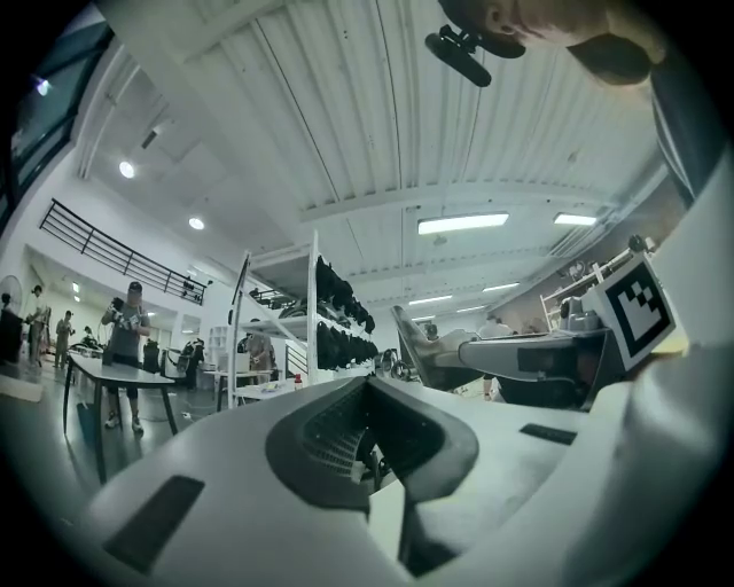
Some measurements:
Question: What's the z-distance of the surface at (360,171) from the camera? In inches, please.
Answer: 63.0 in.

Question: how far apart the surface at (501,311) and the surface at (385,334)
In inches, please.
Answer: 151.5 in.

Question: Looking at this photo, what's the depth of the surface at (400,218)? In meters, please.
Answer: 2.293 m.

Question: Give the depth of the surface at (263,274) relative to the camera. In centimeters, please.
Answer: 126.8 cm.

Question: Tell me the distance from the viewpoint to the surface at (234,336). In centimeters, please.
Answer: 94.9 cm.

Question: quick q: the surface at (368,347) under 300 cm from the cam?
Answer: Yes.

